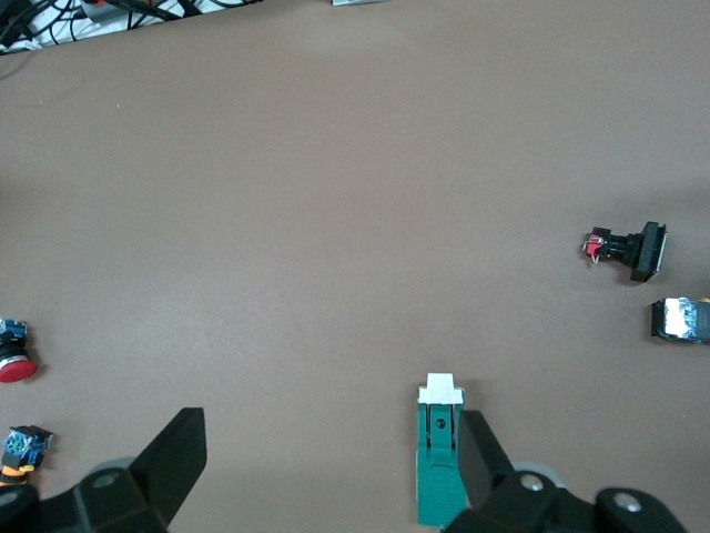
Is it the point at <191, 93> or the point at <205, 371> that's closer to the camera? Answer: The point at <205, 371>
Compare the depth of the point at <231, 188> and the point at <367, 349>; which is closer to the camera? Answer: The point at <367, 349>
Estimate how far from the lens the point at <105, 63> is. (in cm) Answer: About 62.2 cm
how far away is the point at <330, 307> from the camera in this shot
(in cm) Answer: About 47.3 cm
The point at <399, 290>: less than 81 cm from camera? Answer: Yes
